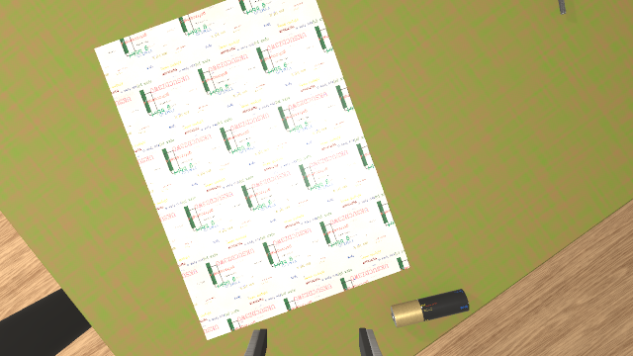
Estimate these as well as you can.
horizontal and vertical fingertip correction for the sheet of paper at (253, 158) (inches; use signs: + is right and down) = [-2, -2]
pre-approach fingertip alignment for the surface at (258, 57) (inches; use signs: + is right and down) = [-2, -6]
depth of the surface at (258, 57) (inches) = 16
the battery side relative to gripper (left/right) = right
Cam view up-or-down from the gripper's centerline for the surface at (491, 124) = up
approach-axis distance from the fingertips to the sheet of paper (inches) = 11
